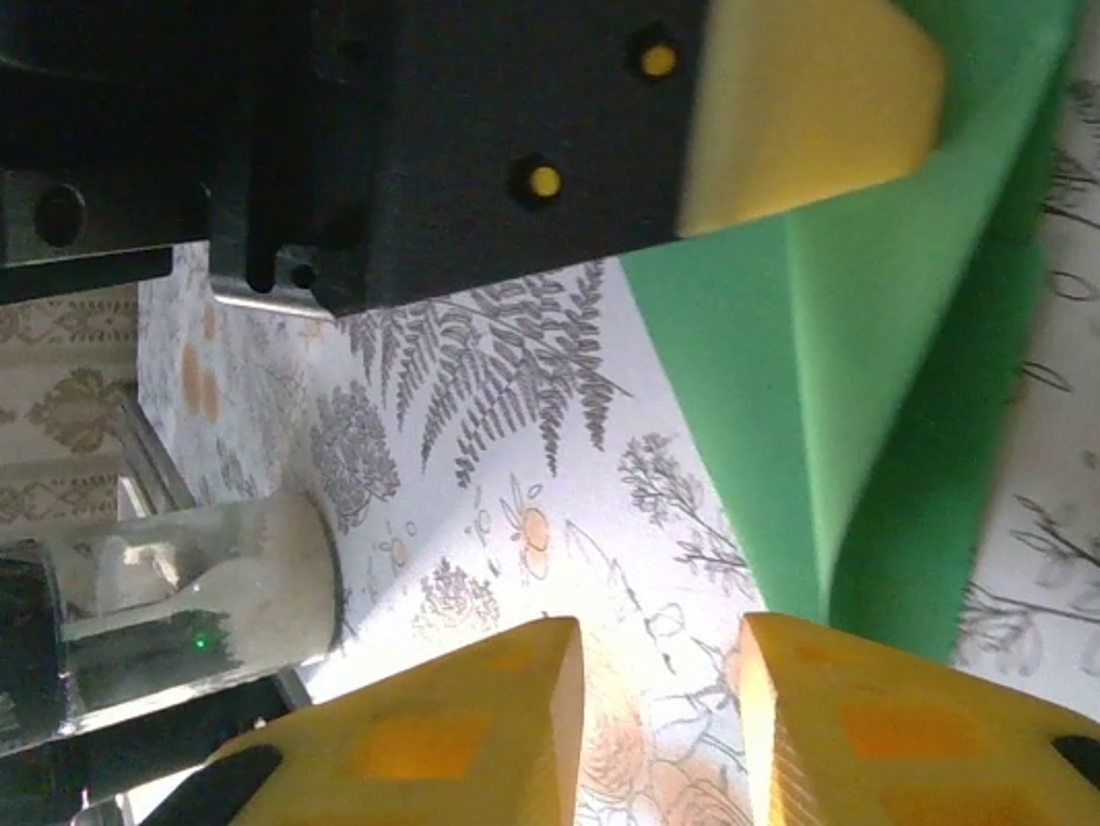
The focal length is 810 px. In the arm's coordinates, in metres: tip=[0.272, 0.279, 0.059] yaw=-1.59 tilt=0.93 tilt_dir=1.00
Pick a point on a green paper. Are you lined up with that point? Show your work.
Green paper: pixel (840, 389)
Spot straight below the gripper: (879, 574)
Gap right in the picture ≈ -0.005 m
Gap up in the picture ≈ 0.029 m
Picture right, in the arm's axes = (cos(yaw), sin(yaw)) = (cos(-1.59), sin(-1.59)) = (-0.019, -1.000)
Picture up, in the arm's axes = (-sin(yaw), cos(yaw)) = (1.000, -0.019)
Move = gap right × picture right + gap up × picture up = -0.005 × (-0.019, -1.000) + 0.029 × (1.000, -0.019) = (0.029, 0.004) m
Goal = tip + move = (0.272, 0.279) + (0.029, 0.004) = (0.301, 0.283) m
Length of the move = √(0.029² + 0.004²) = 0.029 m
Lined up (within 0.02 m)? 0.029 ≥ 0.02, so no
